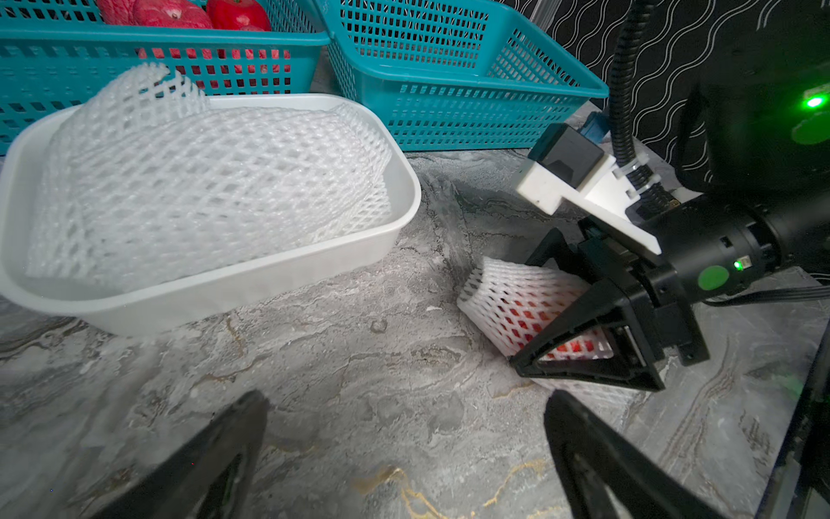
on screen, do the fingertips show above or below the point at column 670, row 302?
Below.
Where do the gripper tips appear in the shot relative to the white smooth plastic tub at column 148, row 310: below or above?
Below.
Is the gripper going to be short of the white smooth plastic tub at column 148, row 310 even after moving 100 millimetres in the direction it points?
No.
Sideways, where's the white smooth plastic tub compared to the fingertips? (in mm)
Left by 140 millimetres.
